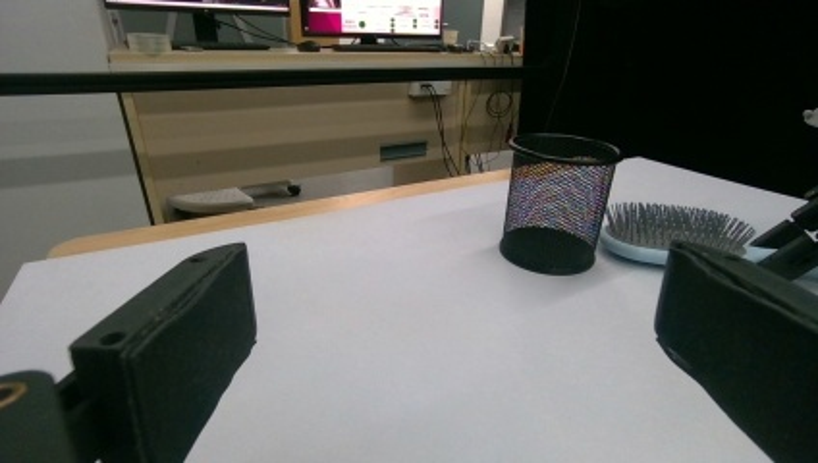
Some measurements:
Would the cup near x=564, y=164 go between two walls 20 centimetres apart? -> yep
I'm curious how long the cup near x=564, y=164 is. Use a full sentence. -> At its longest, the cup near x=564, y=164 measures roughly 12.3 centimetres.
